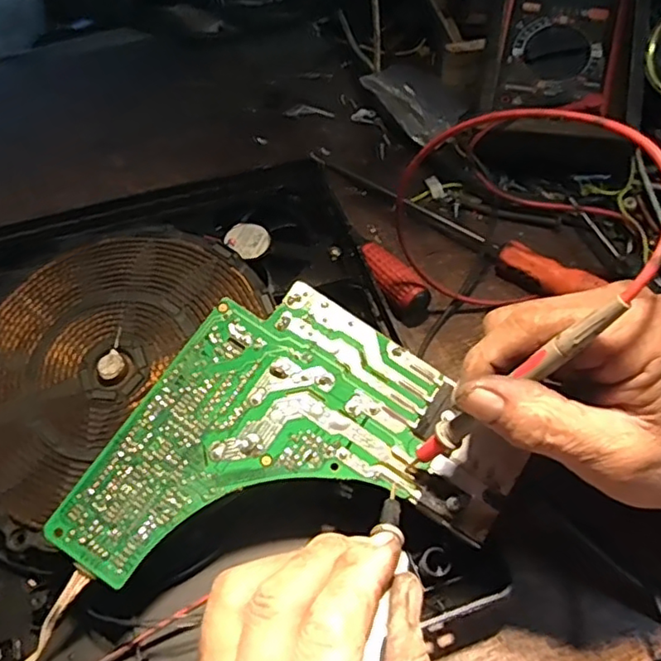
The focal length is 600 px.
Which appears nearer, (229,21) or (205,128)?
(205,128)

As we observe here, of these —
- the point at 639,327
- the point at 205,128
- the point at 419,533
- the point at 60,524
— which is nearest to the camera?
the point at 639,327

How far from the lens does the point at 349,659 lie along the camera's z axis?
19.2 centimetres

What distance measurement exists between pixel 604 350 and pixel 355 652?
13.3 cm

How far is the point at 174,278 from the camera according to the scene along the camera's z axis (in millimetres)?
345

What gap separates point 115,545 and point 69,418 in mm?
83

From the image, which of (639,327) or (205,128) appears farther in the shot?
(205,128)

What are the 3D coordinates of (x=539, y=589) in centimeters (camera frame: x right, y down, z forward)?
(10.3, 12.7, 29.7)

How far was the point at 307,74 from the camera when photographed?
53.5cm

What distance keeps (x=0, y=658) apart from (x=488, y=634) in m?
0.227

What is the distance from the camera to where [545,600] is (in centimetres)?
29.4

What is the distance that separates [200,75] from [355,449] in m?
0.385

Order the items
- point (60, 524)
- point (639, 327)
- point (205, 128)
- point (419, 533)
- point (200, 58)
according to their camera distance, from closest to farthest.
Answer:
1. point (639, 327)
2. point (60, 524)
3. point (419, 533)
4. point (205, 128)
5. point (200, 58)

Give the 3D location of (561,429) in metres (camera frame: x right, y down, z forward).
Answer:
(0.082, 0.035, 0.216)

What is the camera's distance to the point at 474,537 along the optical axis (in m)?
0.275

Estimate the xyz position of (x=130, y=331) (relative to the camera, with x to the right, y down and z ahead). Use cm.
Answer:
(-11.0, 0.1, 33.2)

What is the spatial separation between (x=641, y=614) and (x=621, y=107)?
1.037 ft

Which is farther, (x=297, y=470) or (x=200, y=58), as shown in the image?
(x=200, y=58)

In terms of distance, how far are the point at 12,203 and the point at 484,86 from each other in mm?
350

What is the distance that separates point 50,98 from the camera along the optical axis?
53.1cm

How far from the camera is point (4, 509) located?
297 mm

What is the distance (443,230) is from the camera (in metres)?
0.425

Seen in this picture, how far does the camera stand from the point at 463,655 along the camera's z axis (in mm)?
283
